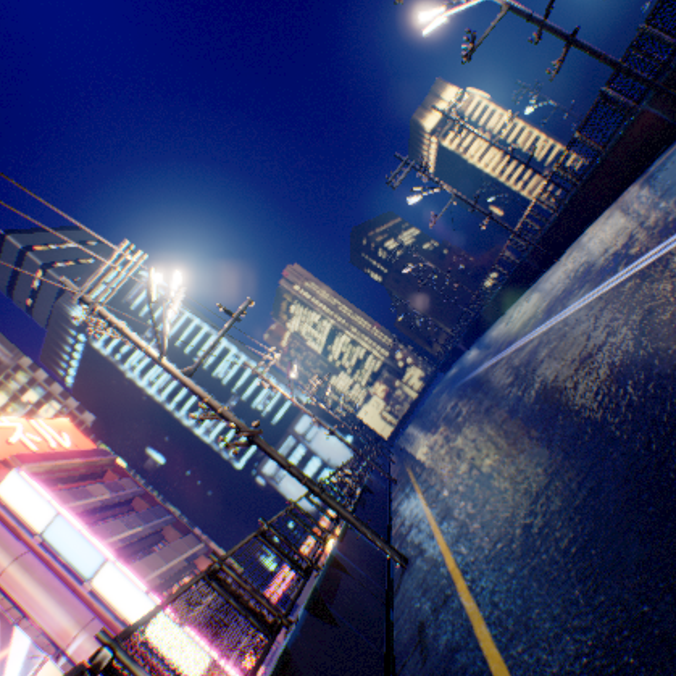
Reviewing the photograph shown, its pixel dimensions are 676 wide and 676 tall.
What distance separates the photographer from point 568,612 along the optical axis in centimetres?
381

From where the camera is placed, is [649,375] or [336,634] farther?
[336,634]

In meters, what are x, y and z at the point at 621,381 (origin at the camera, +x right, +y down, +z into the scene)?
(3.23, 0.48, 5.75)

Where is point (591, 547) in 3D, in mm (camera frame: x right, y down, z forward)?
(1991, 1625, 4082)

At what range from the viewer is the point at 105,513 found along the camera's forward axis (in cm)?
3649

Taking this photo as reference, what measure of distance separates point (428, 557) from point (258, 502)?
71668 millimetres

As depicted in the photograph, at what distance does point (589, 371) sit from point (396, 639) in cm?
468

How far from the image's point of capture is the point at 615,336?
23.4 feet

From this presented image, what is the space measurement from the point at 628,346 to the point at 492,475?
3.30 m

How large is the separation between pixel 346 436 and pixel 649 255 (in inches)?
2784

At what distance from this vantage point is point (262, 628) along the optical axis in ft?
20.7

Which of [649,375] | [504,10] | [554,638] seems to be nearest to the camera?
[554,638]

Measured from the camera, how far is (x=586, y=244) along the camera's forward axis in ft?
57.9

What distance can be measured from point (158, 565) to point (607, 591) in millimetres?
33434

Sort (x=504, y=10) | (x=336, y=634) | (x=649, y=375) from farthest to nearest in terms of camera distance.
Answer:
(x=504, y=10), (x=336, y=634), (x=649, y=375)

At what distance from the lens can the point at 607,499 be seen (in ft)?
14.2

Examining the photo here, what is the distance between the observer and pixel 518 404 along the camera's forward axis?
10.4 m

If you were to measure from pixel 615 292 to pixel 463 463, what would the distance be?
5.13 m

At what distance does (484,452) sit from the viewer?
34.2 feet

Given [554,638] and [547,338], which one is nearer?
[554,638]

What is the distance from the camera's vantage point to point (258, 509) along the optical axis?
76.8 metres

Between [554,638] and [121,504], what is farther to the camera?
[121,504]

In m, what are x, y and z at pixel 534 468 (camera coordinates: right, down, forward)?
(2.56, 1.67, 6.71)
